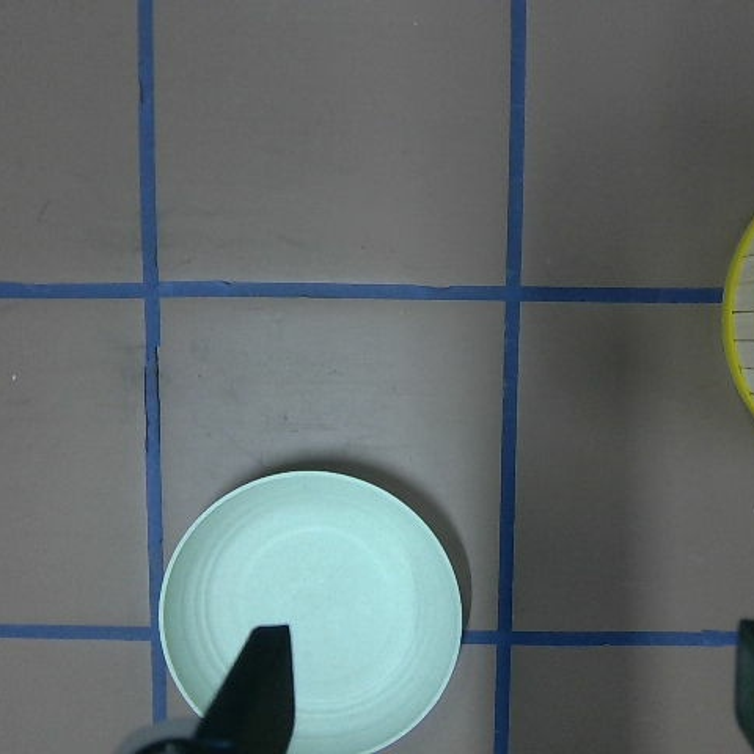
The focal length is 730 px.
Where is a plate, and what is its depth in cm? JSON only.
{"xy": [311, 603], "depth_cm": 50.3}
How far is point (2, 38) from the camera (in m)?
0.472
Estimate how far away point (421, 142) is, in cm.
47.9
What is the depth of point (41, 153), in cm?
47.8
